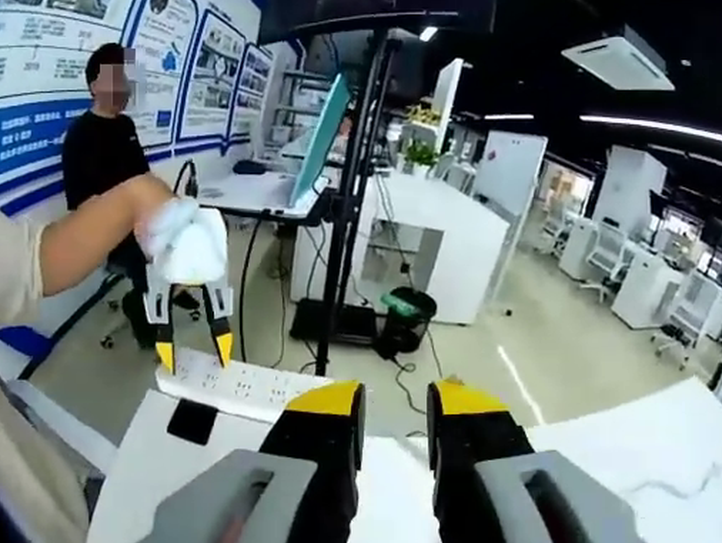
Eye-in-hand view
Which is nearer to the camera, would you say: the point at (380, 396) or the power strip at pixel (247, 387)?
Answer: Should be the power strip at pixel (247, 387).
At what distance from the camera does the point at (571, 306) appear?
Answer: Somewhere near 2.47 meters.
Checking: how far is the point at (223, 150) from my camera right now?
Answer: 2.76 meters from the camera.
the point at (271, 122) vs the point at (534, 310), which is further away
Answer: The point at (271, 122), I'd say.
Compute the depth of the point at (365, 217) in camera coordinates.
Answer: 1.60 meters.
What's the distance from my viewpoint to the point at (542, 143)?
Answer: 1.58 meters.
